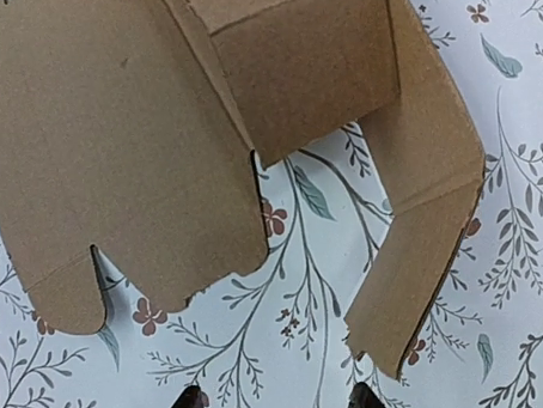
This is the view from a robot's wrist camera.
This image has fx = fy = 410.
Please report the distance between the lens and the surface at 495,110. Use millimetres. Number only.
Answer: 176
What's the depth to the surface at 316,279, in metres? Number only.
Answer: 0.179
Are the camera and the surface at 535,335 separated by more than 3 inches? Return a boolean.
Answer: true
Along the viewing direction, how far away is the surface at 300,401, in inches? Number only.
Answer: 6.9
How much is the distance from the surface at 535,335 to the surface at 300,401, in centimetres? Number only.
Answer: 12.0
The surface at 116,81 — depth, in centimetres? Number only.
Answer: 19.4
